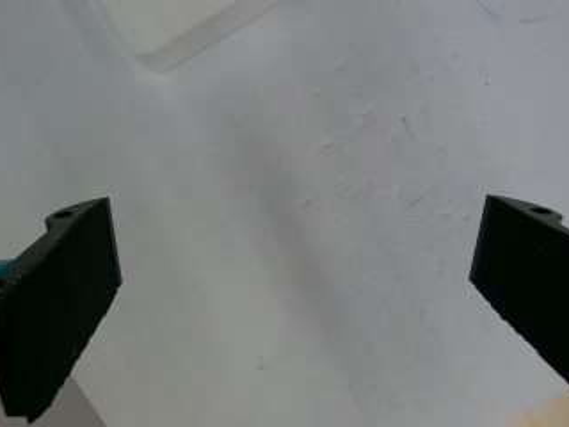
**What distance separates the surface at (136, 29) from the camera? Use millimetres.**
171 mm.

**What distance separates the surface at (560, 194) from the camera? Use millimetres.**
224 mm.

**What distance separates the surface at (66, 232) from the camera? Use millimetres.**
76 mm.

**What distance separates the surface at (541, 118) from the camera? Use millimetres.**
219 mm.

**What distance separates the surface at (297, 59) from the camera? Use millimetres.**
206 mm.

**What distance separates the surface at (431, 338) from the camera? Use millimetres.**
227 mm.

